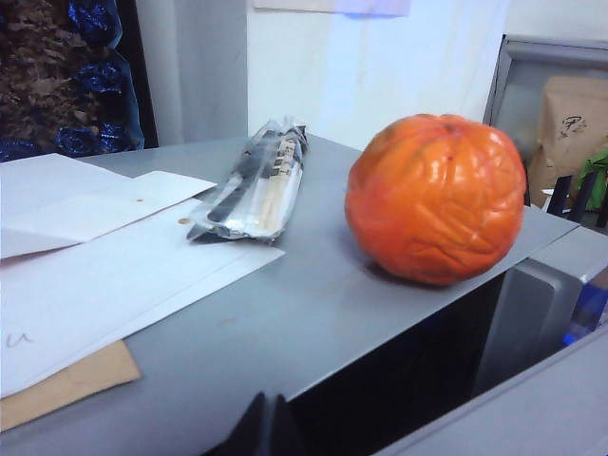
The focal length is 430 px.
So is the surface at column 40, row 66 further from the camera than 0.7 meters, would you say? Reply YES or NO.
NO
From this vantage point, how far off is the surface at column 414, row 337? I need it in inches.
Roughly 7.1 inches from the viewpoint.
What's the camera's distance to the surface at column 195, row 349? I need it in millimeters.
I'd say 150 millimeters.
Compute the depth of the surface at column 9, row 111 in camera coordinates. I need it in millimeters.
430 millimeters or so.
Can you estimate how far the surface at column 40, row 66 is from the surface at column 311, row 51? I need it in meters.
That's roughly 0.314 meters.
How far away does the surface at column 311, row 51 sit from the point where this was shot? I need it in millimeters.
Around 574 millimeters.
